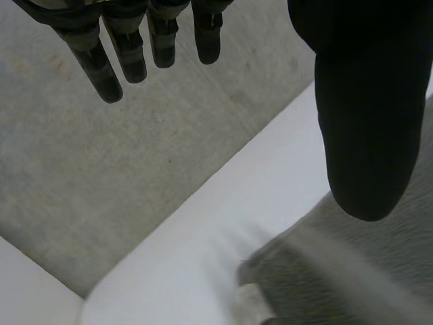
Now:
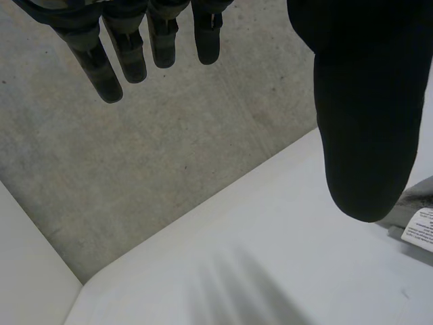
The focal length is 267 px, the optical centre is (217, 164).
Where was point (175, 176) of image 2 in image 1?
[160, 172]
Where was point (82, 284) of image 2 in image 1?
[83, 298]
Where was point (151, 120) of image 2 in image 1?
[124, 117]
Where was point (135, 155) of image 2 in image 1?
[113, 157]
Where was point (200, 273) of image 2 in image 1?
[206, 273]
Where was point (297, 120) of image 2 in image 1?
[275, 94]
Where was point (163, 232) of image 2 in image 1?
[158, 231]
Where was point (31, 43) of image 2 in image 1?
out of view
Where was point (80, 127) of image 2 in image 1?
[46, 138]
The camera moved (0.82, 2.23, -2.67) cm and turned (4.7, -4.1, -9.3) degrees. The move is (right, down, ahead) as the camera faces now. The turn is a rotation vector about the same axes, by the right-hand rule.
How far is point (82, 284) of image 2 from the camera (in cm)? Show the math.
In image 1: (83, 298)
Lens distortion: small
With the camera's turn undone = (83, 298) rotated by (-4.7, 4.1, 9.3) degrees = (80, 299)
Shift in y = 299 - 284 = 15 px
Pixels from centre = 299 - 164 = 135 px
Depth = (focal length * move down - pixels from centre * move ahead) / shift = (267 * 2.23 - 135 * (-2.67)) / 15 = (595.41 - (-360.45)) / 15 = 955.86 / 15 = 63.7 cm
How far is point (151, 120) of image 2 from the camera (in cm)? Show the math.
In image 1: (124, 117)
Lens distortion: small
With the camera's turn undone = (124, 117) rotated by (-4.7, 4.1, 9.3) degrees = (153, 128)
Shift in y = 128 - 120 = 8 px, too small to triangulate
Estimated depth: about 64.5 cm
